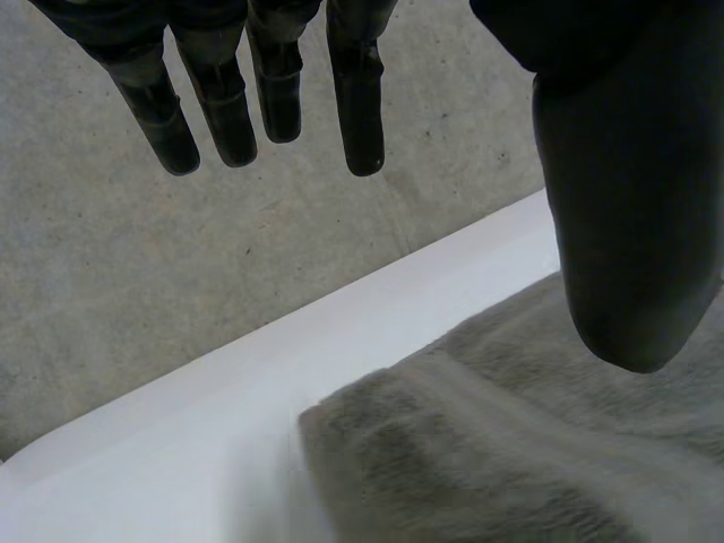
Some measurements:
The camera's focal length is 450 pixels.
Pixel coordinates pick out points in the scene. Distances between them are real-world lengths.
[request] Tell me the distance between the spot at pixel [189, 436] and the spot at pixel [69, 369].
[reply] 25.3 cm
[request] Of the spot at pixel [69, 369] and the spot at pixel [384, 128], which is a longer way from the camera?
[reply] The spot at pixel [384, 128]
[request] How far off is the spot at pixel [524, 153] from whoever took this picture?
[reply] 71.7 cm
